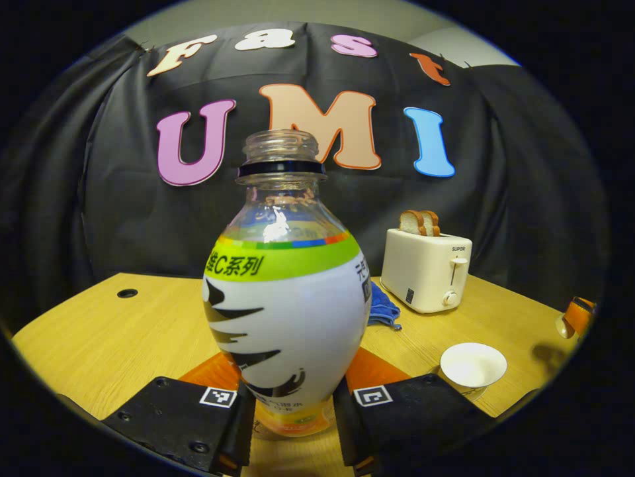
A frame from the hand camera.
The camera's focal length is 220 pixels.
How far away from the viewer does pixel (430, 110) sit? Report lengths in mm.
~626 millimetres.

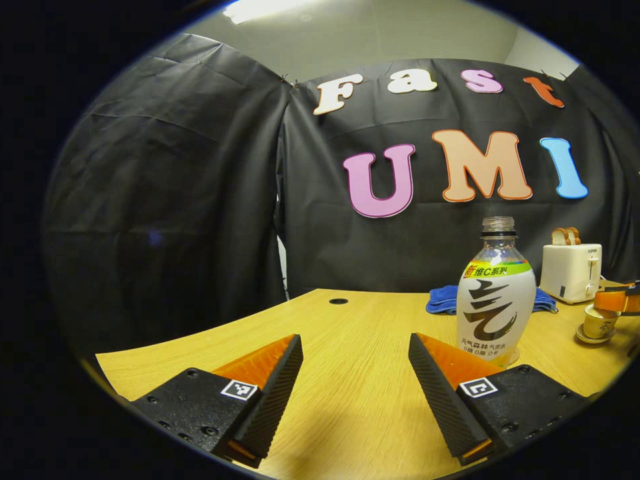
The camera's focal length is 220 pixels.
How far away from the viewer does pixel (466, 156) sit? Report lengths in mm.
~600 millimetres.

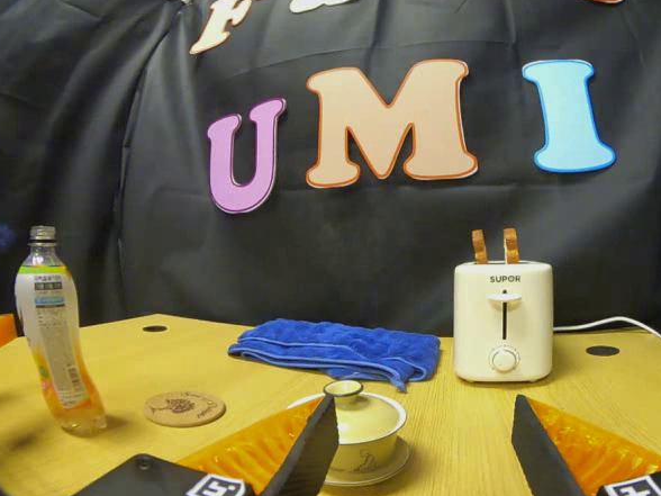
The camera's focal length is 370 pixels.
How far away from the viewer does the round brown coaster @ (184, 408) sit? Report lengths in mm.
~364 millimetres.

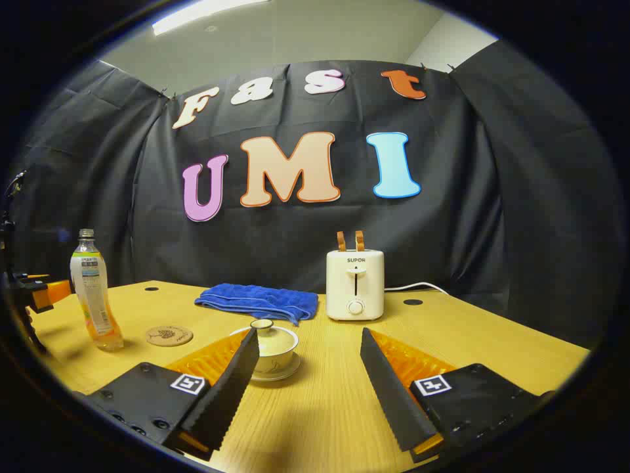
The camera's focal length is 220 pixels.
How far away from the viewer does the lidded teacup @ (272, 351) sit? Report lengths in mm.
~206 millimetres.

